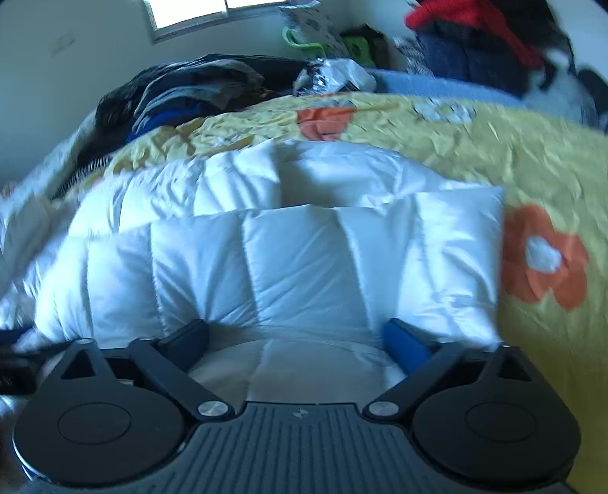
Estimate how far from the lens the orange flower at 545,256 is. Use centimetres. 15.4 cm.
Is the folded jacket at 295,260 more than 7 cm from where the picture was taken? (Y/N) Y.
For this image, determine the depth of point 359,41. Use centimetres. 171.4 cm.
The bedspread at 517,150 — depth? Use centimetres. 26.1 cm.
Can you tell how far point 56,221 is from the camera? Use centimetres. 25.7 cm.
Which has the larger distance to the camera, point 458,174 or point 506,143? Point 506,143.
Depth of point 124,290 from the viewer? Use centimetres. 14.6 cm.
